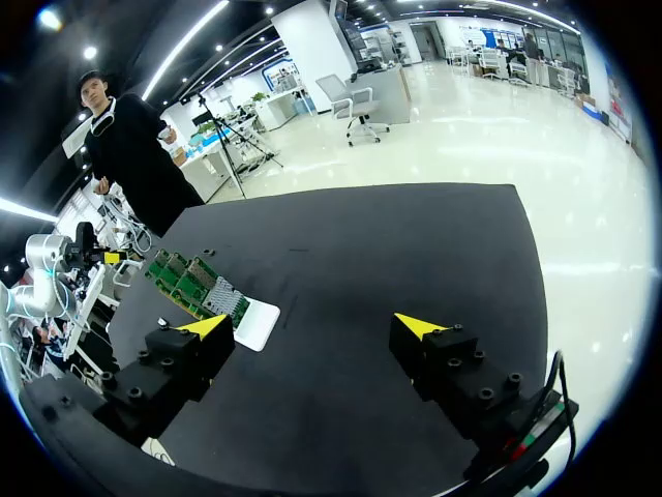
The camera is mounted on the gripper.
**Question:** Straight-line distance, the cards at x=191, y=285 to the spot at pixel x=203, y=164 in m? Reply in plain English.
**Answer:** The distance from the cards at x=191, y=285 to the spot at pixel x=203, y=164 is 3.15 m.

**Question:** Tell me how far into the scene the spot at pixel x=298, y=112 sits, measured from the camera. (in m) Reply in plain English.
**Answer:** Along the camera's viewing axis, the spot at pixel x=298, y=112 is 4.45 m out.

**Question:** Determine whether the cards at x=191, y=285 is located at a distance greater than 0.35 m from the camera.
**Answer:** no

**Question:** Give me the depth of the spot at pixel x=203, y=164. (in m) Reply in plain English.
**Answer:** The scene depth at the spot at pixel x=203, y=164 is 2.73 m.

